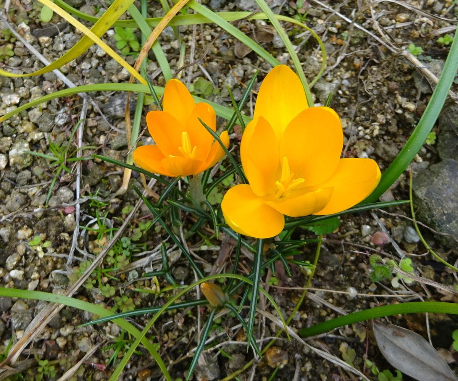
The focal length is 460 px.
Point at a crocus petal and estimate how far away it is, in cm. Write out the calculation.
Pixel: (313, 144)
Opposite edges: (306, 186), (319, 107)
Apparent size = sqrt((319 - 306)^2 + (186 - 107)^2) = 80 px
Physical size: about 2.8 cm
Depth = focal length * physical size / apparent size = 460 * 2.8 / 80 = 16.1 cm
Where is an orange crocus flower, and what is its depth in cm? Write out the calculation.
Pixel: (292, 162)
Opposite edges: (279, 232), (298, 77)
Apparent size = sqrt((298 - 279)^2 + (232 - 77)^2) = 156 px
Physical size: about 5.5 cm
Depth = focal length * physical size / apparent size = 460 * 5.5 / 156 = 16.2 cm
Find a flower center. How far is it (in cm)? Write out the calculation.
Pixel: (286, 180)
Opposite edges: (284, 195), (287, 158)
Apparent size = sqrt((287 - 284)^2 + (195 - 158)^2) = 37 px
Physical size: about 1.3 cm
Depth = focal length * physical size / apparent size = 460 * 1.3 / 37 = 16.2 cm
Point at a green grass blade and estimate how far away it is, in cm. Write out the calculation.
Pixel: (340, 213)
Opposite edges: (285, 224), (407, 199)
Apparent size = sqrt((407 - 285)^2 + (224 - 199)^2) = 125 px
Physical size: about 4.8 cm
Depth = focal length * physical size / apparent size = 460 * 4.8 / 125 = 17.7 cm
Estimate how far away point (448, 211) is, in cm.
22.0
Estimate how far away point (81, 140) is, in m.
0.242
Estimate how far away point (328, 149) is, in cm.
16.3
